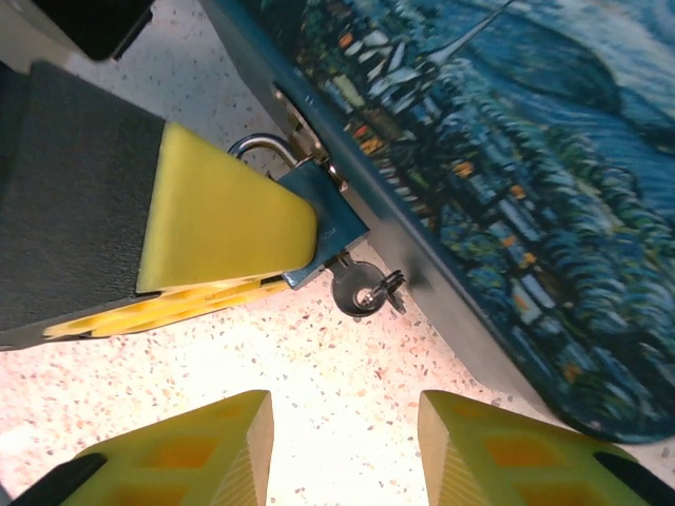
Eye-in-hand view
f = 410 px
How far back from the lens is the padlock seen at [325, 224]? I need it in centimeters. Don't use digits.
Ten centimetres
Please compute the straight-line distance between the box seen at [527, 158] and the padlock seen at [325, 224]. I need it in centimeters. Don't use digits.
Five centimetres
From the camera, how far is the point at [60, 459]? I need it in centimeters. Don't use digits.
Twenty-one centimetres
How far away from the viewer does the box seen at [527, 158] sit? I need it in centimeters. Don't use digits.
Eight centimetres
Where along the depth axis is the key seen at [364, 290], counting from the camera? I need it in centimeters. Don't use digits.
Ten centimetres
